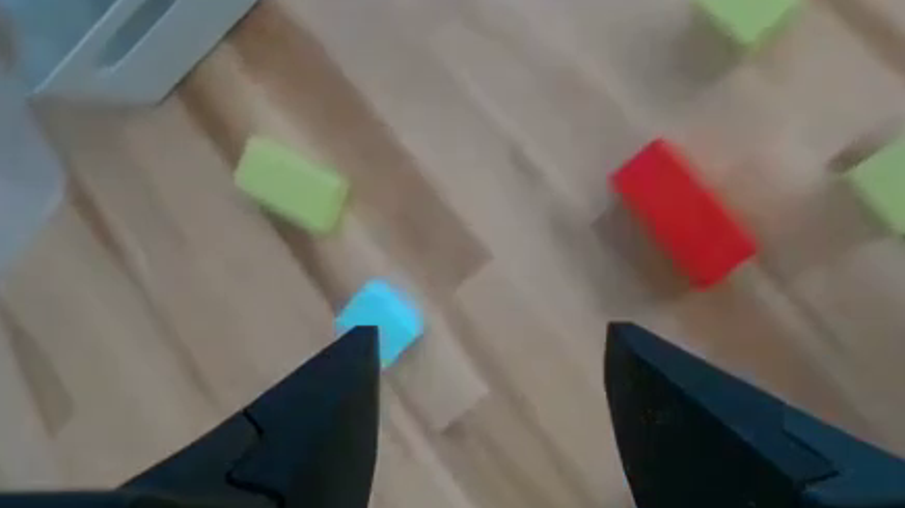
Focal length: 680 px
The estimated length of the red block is 6 centimeters.
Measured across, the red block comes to 3 centimeters.
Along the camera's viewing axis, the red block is 28 centimeters out.
